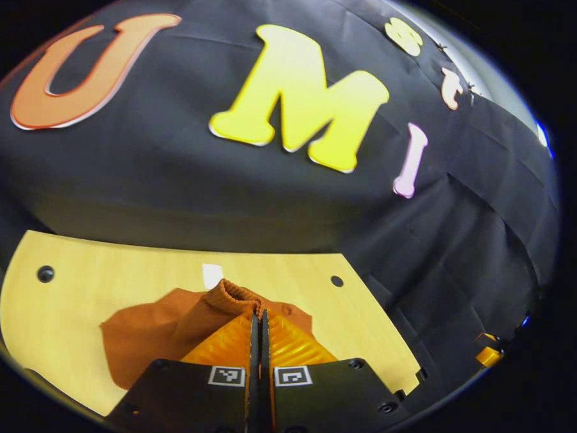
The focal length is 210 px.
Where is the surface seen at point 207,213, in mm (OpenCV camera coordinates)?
(-184, -10, 442)

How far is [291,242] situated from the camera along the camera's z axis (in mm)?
615

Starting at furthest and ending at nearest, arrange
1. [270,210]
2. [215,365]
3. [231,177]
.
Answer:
[270,210], [231,177], [215,365]

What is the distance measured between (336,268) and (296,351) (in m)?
0.653

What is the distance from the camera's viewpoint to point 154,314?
0.283 m

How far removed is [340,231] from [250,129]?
47.0 centimetres

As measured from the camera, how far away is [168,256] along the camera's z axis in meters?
0.461

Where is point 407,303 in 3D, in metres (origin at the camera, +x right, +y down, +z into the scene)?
(0.670, 0.520, 0.894)

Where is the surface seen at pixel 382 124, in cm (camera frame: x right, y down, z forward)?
(26.2, -28.3, 46.5)

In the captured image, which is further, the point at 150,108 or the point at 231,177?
the point at 231,177

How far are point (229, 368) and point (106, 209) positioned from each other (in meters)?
0.468

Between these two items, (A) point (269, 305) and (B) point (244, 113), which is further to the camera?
(A) point (269, 305)

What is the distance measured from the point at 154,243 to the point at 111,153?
0.939 ft

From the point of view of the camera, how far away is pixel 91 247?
342 mm

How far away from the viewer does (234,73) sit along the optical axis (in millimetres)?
273

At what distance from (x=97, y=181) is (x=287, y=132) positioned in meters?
0.407

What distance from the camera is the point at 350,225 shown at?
671 mm

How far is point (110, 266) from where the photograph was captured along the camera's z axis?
0.338 metres

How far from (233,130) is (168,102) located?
139 millimetres

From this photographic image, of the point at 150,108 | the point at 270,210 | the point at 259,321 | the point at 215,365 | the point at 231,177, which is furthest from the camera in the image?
the point at 270,210

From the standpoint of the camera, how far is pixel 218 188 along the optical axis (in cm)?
40.9

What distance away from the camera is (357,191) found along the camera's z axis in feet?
1.881

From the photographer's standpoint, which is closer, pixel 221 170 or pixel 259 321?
pixel 259 321
